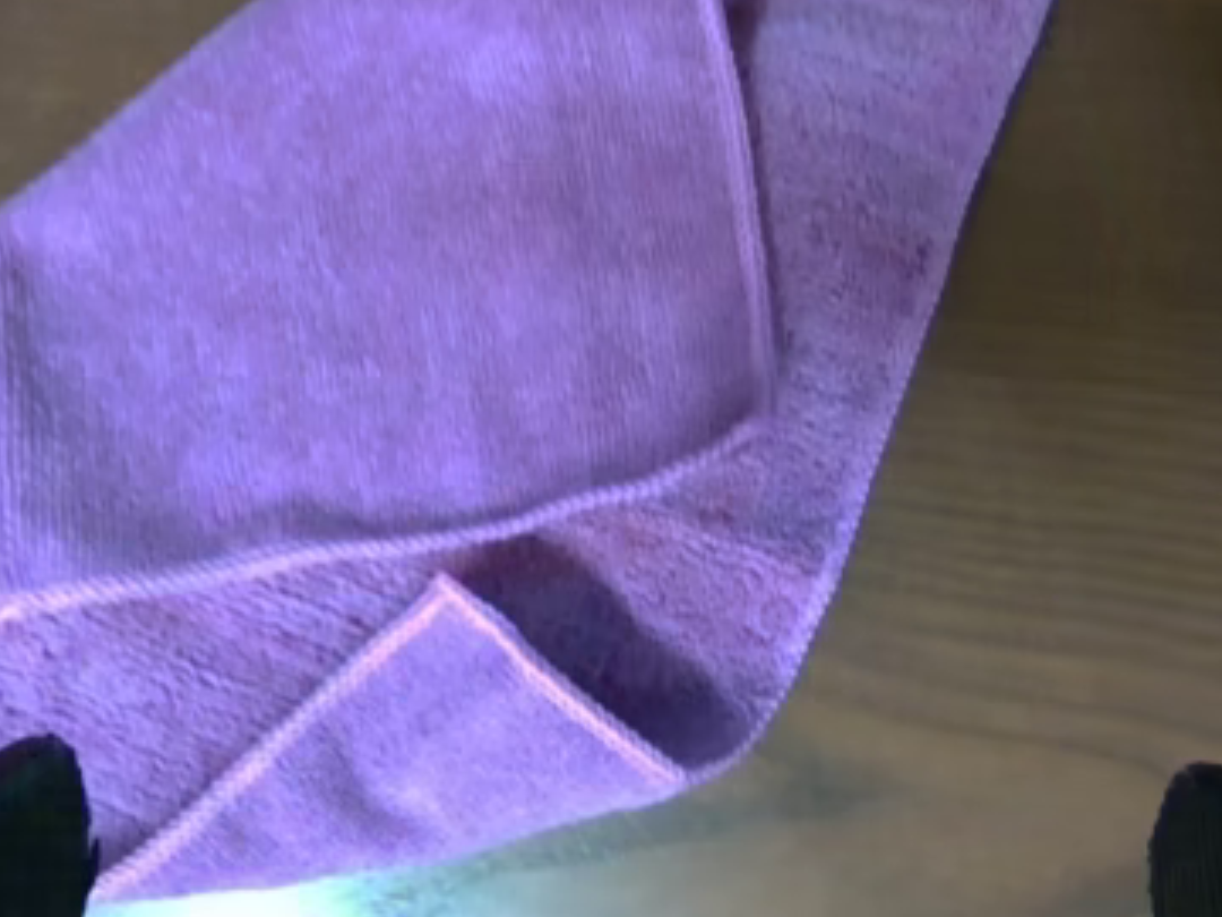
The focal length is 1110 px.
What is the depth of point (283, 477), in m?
0.24
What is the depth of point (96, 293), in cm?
24.1
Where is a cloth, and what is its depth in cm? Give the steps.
Position in the image: (320, 483)
Edge pixels: (129, 107), (687, 787)
Apparent span = sqrt((687 - 129)^2 + (787 - 107)^2) = 880 px
Real span ≈ 18.6 cm
Depth = focal length * real span / apparent span = 1110 * 18.6 / 880 = 23.5 cm
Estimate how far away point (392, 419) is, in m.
0.24
